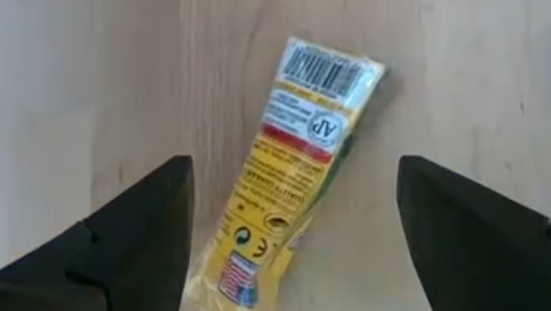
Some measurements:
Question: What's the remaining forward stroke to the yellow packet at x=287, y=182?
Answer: About 3.8 centimetres, forward only.

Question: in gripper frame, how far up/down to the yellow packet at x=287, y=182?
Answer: Shift 2.5 centimetres down.

